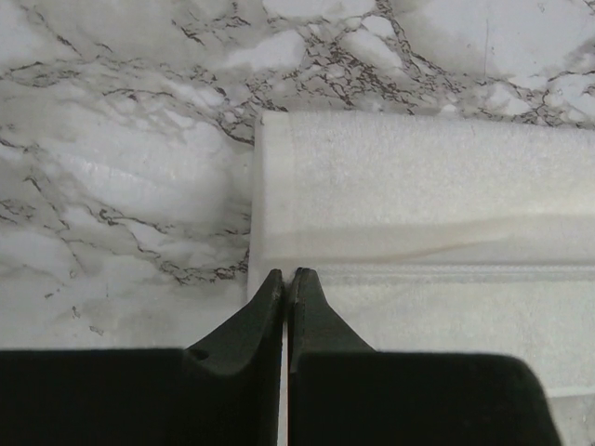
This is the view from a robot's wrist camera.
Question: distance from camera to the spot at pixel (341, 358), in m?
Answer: Approximately 0.033 m.

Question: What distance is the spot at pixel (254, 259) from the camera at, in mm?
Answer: I'd estimate 204 mm.

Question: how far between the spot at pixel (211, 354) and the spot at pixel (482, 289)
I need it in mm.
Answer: The distance is about 204 mm.

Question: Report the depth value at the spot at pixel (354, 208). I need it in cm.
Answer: Looks like 21.0 cm.

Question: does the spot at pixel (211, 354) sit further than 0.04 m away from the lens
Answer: yes

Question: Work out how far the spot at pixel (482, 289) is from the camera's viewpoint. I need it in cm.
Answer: It's about 23.3 cm away.

